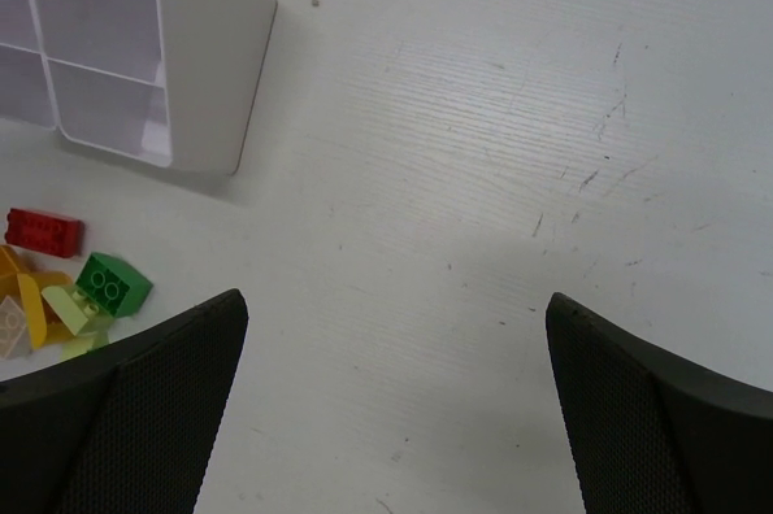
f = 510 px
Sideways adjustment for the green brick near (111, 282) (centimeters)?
left: 23.6 cm

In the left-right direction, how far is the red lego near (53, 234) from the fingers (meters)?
left: 0.291 m

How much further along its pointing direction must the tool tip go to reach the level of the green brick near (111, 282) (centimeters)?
approximately 14.8 cm

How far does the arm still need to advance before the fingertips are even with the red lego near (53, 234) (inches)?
approximately 7.3 in

